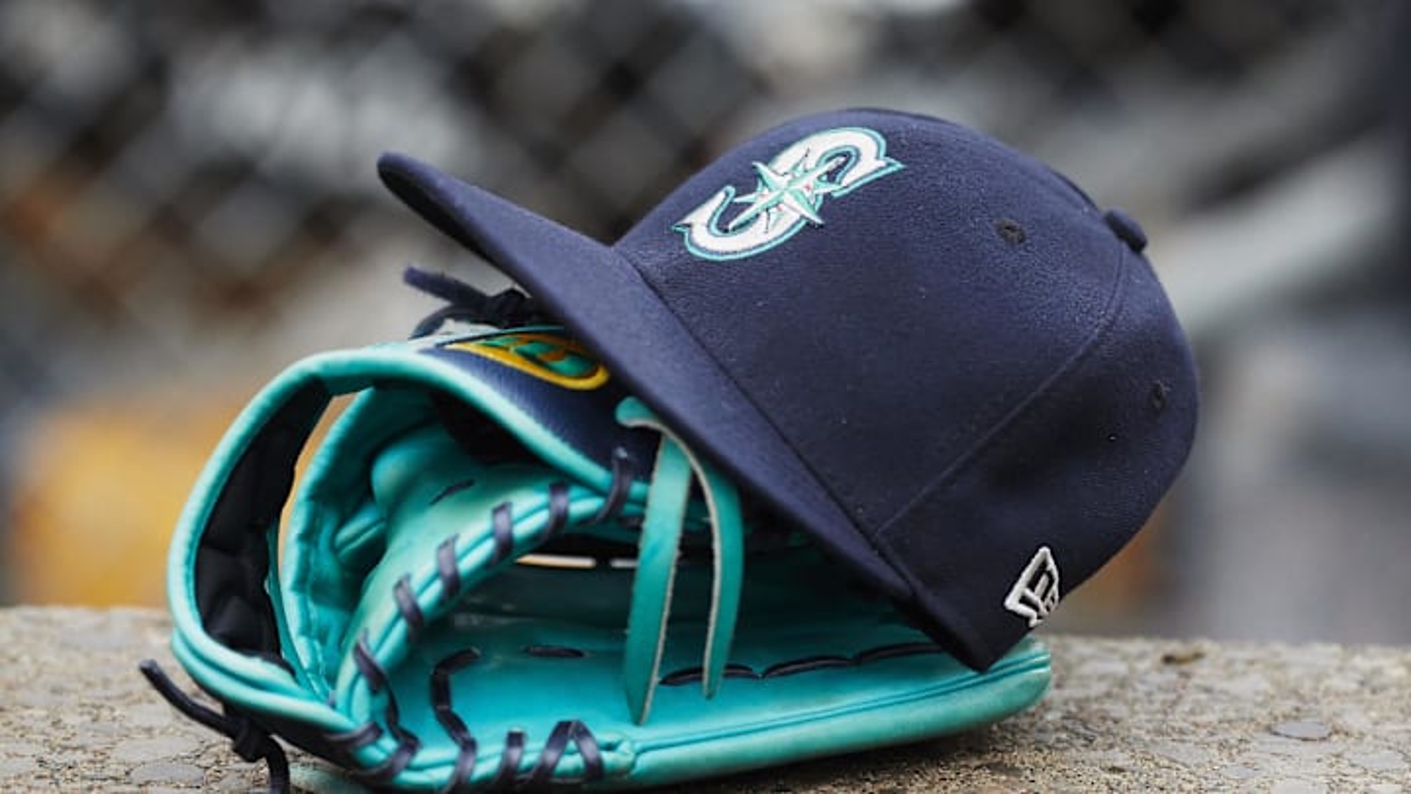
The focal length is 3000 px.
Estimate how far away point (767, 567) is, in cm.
85.8
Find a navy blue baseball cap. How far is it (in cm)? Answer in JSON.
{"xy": [884, 351], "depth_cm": 79.6}
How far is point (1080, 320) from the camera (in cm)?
81.9
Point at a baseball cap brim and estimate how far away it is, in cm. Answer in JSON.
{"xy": [637, 349], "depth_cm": 77.9}
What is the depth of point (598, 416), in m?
0.782
